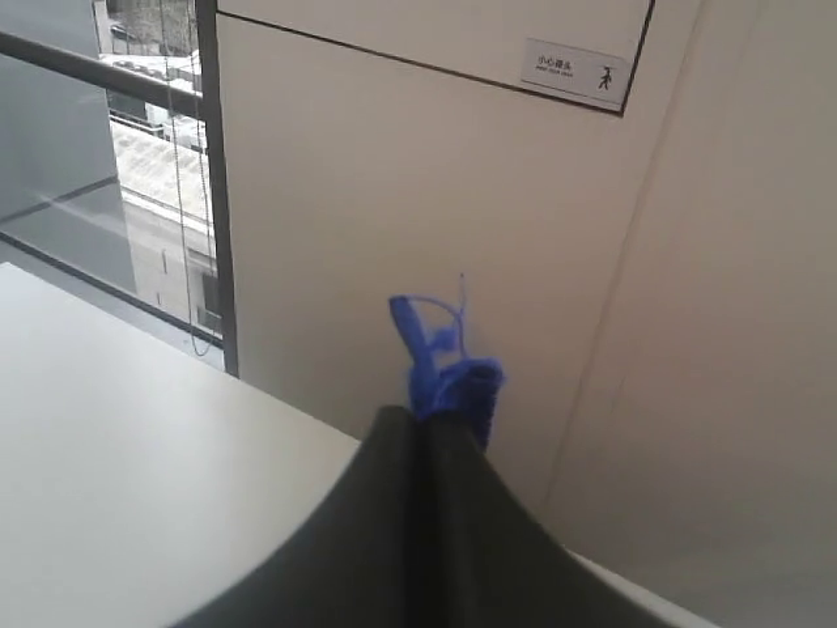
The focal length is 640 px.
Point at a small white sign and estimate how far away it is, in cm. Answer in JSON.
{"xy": [573, 73], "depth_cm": 89.6}
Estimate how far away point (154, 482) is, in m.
0.767
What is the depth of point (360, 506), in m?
0.082
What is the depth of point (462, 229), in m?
1.093
